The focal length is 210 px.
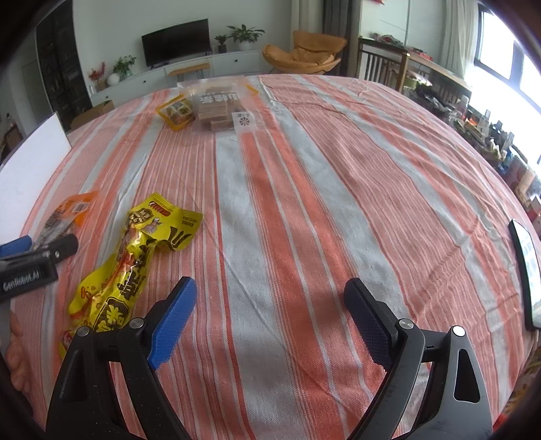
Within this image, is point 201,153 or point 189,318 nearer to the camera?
point 189,318

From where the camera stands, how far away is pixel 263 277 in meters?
0.123

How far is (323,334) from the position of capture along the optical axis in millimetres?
100

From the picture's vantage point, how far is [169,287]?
4.64 inches

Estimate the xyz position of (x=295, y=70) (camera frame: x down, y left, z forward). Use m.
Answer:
(-1.279, -0.226, 1.382)

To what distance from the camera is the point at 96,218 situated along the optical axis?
0.509 ft

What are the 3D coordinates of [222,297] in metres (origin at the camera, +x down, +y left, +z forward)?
(0.042, 0.027, 0.115)

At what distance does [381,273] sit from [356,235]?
1.32 inches

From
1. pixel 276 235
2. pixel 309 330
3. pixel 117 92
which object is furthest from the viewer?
pixel 117 92

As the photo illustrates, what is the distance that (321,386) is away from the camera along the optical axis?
0.267 feet

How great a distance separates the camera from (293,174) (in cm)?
18.2

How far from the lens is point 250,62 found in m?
2.024

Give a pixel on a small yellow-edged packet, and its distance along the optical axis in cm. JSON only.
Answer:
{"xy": [175, 113], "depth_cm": 25.4}

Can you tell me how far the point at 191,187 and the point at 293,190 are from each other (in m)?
0.089

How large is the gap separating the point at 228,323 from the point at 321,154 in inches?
6.95

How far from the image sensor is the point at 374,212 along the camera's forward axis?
15.3 centimetres

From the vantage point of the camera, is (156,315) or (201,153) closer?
(156,315)

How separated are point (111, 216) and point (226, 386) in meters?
0.173

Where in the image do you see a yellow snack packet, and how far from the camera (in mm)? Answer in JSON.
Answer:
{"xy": [135, 257], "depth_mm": 123}

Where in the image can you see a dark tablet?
(527, 270)
